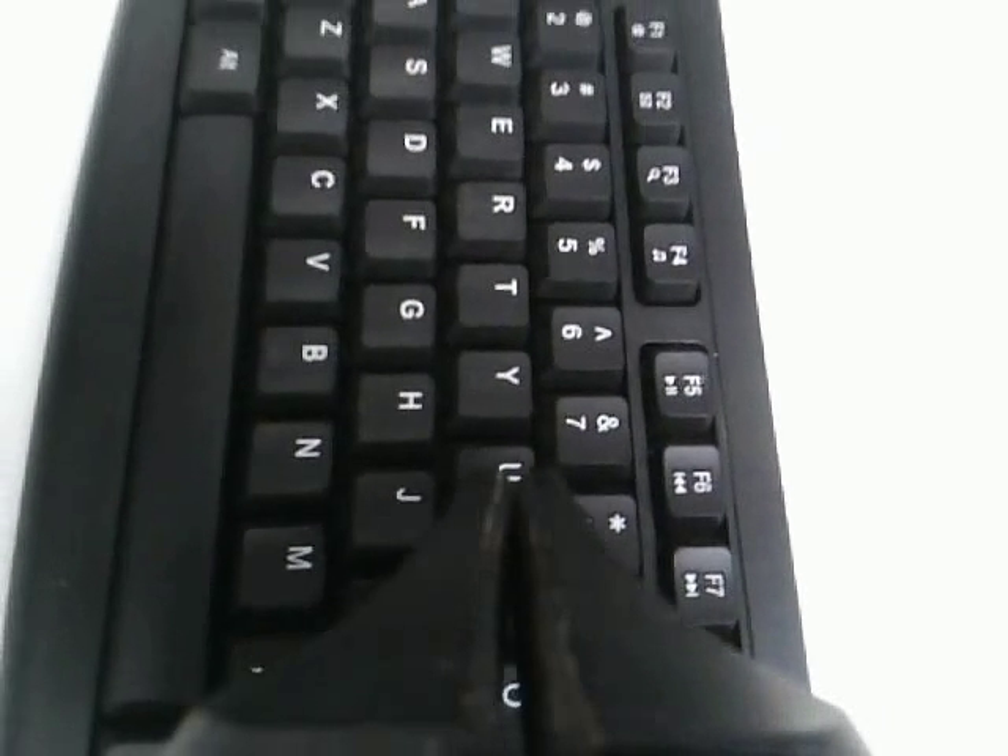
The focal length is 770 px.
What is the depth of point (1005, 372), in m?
0.19
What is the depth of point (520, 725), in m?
0.13
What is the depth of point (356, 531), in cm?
14.0
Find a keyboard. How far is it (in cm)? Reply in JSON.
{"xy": [400, 248], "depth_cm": 15.9}
